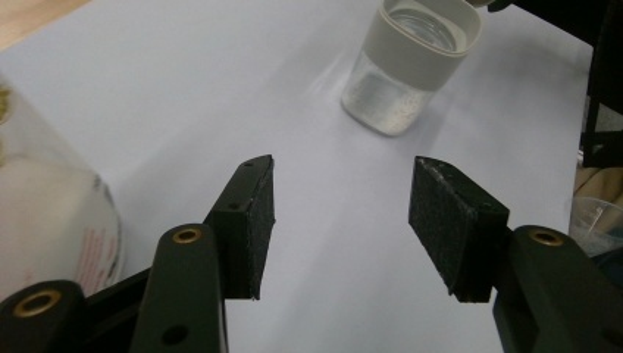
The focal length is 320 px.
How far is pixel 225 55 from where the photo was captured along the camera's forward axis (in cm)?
31.1

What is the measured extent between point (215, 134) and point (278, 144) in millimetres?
54

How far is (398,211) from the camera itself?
0.271 meters

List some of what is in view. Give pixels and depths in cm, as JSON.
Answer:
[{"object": "jar", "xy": [407, 66], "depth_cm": 22.9}]

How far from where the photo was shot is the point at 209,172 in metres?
0.254

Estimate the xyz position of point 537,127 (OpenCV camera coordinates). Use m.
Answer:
(0.249, -0.055, 0.350)

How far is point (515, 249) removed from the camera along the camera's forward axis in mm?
68

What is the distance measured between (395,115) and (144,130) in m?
0.210

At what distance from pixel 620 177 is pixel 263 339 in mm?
444

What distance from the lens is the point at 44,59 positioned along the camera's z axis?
0.885ft

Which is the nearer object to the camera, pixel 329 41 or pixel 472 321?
pixel 472 321

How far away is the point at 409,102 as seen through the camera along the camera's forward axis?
25.7cm

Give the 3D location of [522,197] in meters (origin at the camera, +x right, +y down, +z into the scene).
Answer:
(0.201, 0.020, 0.303)

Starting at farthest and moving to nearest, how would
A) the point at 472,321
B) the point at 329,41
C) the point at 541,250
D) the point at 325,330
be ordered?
1. the point at 329,41
2. the point at 472,321
3. the point at 325,330
4. the point at 541,250

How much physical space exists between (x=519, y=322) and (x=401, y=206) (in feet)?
0.691

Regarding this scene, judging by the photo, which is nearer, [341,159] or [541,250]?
[541,250]

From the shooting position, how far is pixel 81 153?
0.239m

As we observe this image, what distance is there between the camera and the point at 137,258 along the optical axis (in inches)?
8.48
